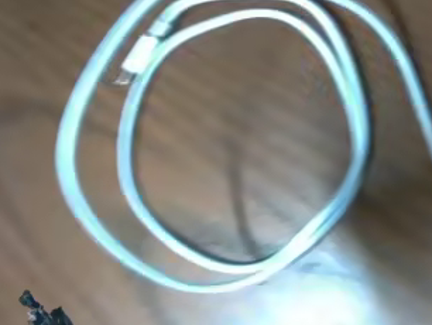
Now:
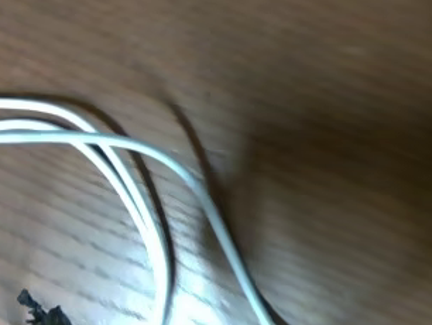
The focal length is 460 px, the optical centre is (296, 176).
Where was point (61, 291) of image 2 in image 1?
[273, 153]
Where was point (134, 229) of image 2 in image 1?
[341, 103]
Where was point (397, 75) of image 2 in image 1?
out of view
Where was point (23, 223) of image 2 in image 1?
[251, 95]
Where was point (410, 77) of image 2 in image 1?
out of view
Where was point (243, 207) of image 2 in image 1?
out of view
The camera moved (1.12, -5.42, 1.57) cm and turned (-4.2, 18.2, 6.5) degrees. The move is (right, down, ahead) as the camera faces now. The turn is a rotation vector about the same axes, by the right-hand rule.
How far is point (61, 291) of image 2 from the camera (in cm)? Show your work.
Same point in image 1: (273, 153)
Lens distortion: small
With the camera's turn undone = (273, 153) rotated by (4.2, -18.2, -6.5) degrees = (114, 128)
Shift in y = 128 − 291 = -163 px
Pixels from centre = 128 − 176 = -48 px
Depth = (focal length × move down − pixels from centre × move ahead) ÷ shift = (460 × (-5.42) − (-48) × 1.57) ÷ (-163) = (-2493.2 − (-75.36)) ÷ (-163) = -2417.84 ÷ (-163) = 14.8 cm
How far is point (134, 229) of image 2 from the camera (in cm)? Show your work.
Same point in image 1: (341, 103)
Lens distortion: small
With the camera's turn undone = (341, 103) rotated by (4.2, -18.2, -6.5) degrees = (182, 69)
Shift in y = 69 − 229 = -160 px
Pixels from centre = 69 − 176 = -107 px
Depth = (focal length × move down − pixels from centre × move ahead) ÷ shift = (460 × (-5.42) − (-107) × 1.57) ÷ (-160) = (-2493.2 − (-167.99)) ÷ (-160) = -2325.21 ÷ (-160) = 14.5 cm
